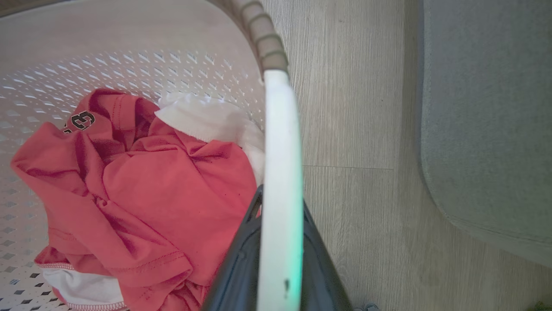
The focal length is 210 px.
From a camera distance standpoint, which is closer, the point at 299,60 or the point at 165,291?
the point at 165,291

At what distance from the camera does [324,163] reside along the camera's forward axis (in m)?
0.367

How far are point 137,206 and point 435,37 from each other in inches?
12.73

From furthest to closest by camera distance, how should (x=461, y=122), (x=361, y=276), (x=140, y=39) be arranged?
(x=361, y=276)
(x=461, y=122)
(x=140, y=39)

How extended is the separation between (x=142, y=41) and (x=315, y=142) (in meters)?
0.286

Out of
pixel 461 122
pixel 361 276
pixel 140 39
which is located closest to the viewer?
pixel 140 39

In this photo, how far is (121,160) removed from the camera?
0.575 feet

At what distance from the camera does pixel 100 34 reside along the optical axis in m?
0.142

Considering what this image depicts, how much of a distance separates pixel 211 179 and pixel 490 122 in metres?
0.218

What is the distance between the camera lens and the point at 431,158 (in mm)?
222

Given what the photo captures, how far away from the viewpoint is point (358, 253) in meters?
0.345

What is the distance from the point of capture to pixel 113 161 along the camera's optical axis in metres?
0.177

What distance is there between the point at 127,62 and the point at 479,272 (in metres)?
0.547

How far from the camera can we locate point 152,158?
174 millimetres

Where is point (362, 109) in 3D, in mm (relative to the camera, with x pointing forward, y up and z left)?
(367, 76, -152)

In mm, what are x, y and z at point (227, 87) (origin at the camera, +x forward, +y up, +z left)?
(171, 54, 38)

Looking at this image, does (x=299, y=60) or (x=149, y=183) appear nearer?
(x=149, y=183)

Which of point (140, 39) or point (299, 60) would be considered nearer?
point (140, 39)

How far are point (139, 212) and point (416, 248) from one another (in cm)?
38.9

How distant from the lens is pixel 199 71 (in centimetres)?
16.3

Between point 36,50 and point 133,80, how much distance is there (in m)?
0.064

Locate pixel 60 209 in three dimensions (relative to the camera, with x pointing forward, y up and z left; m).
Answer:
(0.156, -0.042, 0.163)

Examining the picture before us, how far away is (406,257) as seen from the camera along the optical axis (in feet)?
1.100
